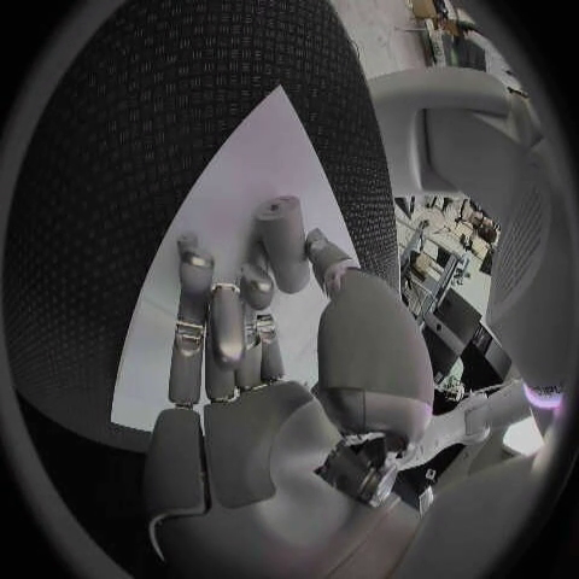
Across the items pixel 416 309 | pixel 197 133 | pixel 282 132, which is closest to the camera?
pixel 197 133

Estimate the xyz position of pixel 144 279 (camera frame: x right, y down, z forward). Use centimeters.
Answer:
(-11.2, -0.6, 10.0)

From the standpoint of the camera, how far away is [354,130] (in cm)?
12.6

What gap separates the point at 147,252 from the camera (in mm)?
96

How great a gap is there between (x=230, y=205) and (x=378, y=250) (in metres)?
0.231

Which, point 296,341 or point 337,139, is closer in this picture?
point 337,139

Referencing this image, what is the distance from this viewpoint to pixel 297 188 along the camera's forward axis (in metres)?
0.127

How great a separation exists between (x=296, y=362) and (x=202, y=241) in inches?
8.17

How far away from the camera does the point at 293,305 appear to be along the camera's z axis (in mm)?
187

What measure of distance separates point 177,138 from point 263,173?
0.065 meters

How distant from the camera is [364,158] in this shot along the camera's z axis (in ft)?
0.479

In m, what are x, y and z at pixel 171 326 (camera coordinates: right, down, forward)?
(-0.103, 0.027, 0.126)

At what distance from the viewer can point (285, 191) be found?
0.405 ft

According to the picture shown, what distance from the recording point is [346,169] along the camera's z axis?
0.466 ft

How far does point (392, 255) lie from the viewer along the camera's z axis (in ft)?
0.916

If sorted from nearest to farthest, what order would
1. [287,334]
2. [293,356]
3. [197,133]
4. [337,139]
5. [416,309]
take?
[197,133]
[337,139]
[287,334]
[293,356]
[416,309]

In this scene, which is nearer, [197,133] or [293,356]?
[197,133]

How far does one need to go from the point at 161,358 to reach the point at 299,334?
173 mm

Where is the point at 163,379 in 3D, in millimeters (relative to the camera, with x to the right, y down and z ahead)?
(-135, 81, 141)

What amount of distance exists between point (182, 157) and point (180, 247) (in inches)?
1.97

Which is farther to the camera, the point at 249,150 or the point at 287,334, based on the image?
the point at 287,334

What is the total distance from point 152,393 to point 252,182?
21.3cm

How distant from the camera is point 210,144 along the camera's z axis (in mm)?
87
